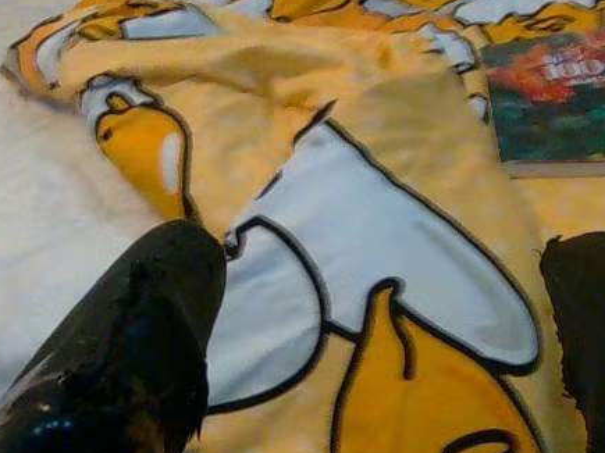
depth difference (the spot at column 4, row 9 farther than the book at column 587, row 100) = 0.526 m
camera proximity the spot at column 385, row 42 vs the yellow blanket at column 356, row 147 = The yellow blanket at column 356, row 147
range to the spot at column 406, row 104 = 0.371 m
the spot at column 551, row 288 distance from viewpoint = 0.101 m
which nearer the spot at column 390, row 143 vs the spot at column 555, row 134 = The spot at column 390, row 143
